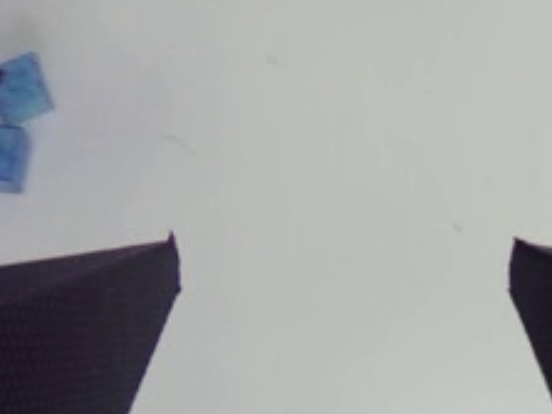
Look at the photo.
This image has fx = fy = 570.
Identify whichever of the point at <271, 271> and the point at <389, 73> lies farther from the camera.
Answer:
point at <389, 73>
camera to the point at <6, 92> distance pls
I need it in m. Just the number.
Answer:
0.291
Say the depth of the point at <422, 194>. I need it in m. Just the number.
Answer:
0.311
What's the camera's distance to the white tabletop at <399, 18> (m)? Just the number.
Answer:
0.353
Which of these is closer to the viewer: the point at <530, 16> or the point at <105, 298>?
Answer:
point at <105, 298>
Compute the norm of the vector from the point at <6, 92> to the white tabletop at <399, 18>. I need it in m. Just the number.
Answer:
0.253
